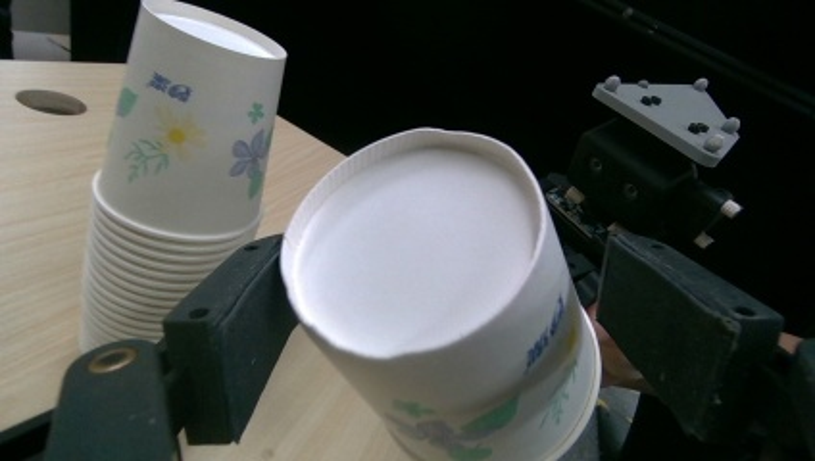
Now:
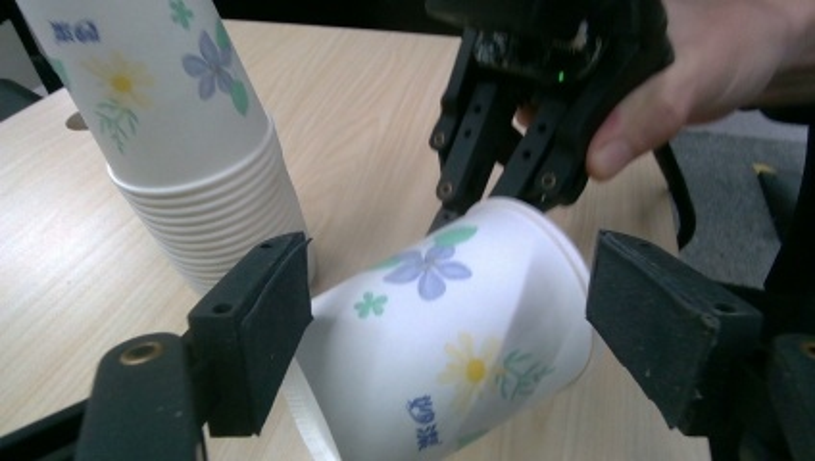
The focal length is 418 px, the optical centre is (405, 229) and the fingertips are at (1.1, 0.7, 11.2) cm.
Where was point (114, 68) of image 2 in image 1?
[180, 124]
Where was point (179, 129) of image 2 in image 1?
[195, 188]
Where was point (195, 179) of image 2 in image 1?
[170, 230]
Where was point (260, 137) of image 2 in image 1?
[248, 221]
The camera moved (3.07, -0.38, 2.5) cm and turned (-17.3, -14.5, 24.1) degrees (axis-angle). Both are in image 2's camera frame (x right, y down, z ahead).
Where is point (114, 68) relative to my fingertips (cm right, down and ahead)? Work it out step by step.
Match in image 1: (180, 124)
Lens distortion: small
Without the rotation = (180, 124) rotated by (17.3, 14.5, -24.1) degrees = (240, 82)
Parallax in x = 240 - 114 = 126 px
Pixels from centre = 240 - 405 = -165 px
Depth = (focal length * move right - pixels from centre * move ahead) / parallax = (418 * 3.07 - (-165) * 2.5) / 126 = (1283.26 - (-412.5)) / 126 = 1695.76 / 126 = 13.5 cm
Right of the camera ~ -9.6 cm
Down from the camera ~ -5.3 cm
Offset = (right, down, depth) - fingertips = (-9.6, -5.3, 13.5) - (1.1, 0.7, 11.2) = (-10.7, -6.0, 2.3) cm
Between the fingers? no
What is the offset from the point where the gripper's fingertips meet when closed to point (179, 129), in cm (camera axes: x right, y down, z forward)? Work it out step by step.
Match in image 1: (195, 188)
Lens distortion: small
Without the rotation = (195, 188) rotated by (17.3, 14.5, -24.1) degrees = (282, 133)
Parallax in x = 282 - 179 = 103 px
Pixels from centre = 282 - 405 = -123 px
Depth = (focal length * move right - pixels from centre * move ahead) / parallax = (418 * 3.07 - (-123) * 2.5) / 103 = (1283.26 - (-307.5)) / 103 = 1590.76 / 103 = 15.4 cm
Right of the camera = (x - centre x) * depth / focal length = (179 - 405) * 15.4 / 418 = -8.3 cm
Down from the camera = (y - centre y) * depth / focal length = (129 - 229) * 15.4 / 418 = -3.7 cm
Offset = (right, down, depth) - fingertips = (-8.3, -3.7, 15.4) - (1.1, 0.7, 11.2) = (-9.4, -4.4, 4.2) cm
Between the fingers? no
